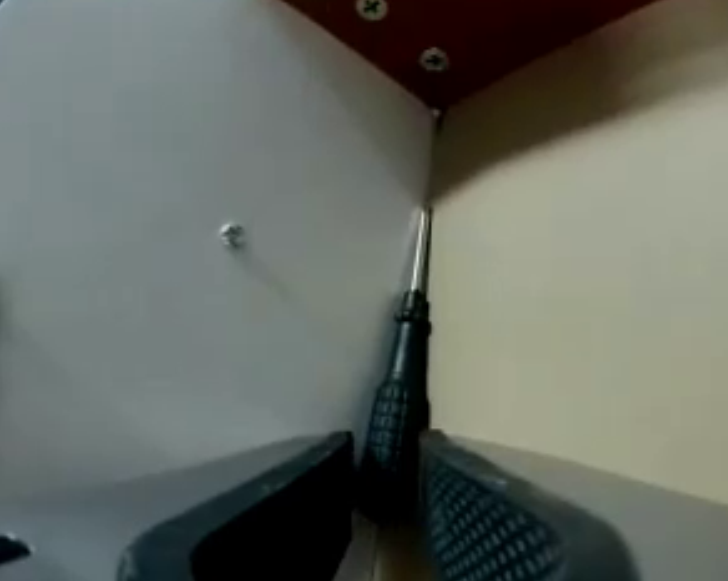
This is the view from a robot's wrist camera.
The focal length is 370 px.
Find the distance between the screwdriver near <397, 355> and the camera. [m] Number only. 0.134
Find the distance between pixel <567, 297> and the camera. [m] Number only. 0.092
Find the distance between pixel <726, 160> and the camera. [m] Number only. 0.064
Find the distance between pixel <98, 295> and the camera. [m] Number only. 0.079
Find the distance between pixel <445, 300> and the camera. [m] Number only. 0.137
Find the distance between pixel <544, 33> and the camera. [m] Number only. 0.105
